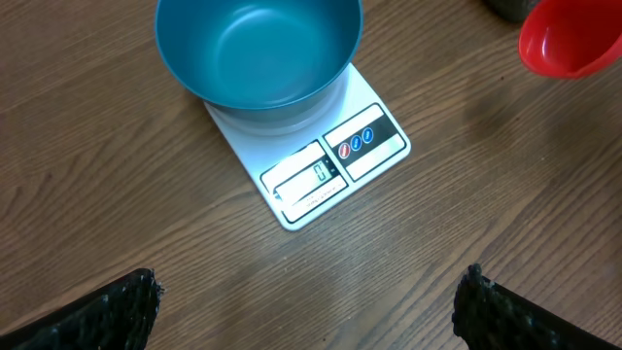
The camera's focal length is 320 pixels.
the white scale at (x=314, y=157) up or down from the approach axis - Down.
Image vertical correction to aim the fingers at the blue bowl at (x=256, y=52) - Up.
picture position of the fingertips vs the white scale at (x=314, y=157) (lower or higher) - Lower.
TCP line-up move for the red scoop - 191 mm to the right; 64 mm up.
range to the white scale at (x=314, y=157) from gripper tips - 218 mm.
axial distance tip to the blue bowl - 263 mm.
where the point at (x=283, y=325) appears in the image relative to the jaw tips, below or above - Below.
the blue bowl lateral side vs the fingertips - Left.
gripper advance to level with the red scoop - 182 mm.
